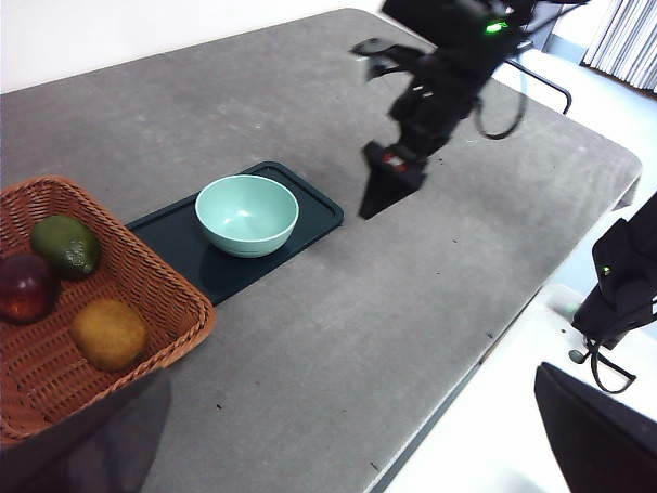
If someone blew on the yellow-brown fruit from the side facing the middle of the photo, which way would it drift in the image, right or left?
left
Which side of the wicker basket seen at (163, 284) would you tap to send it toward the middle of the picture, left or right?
left
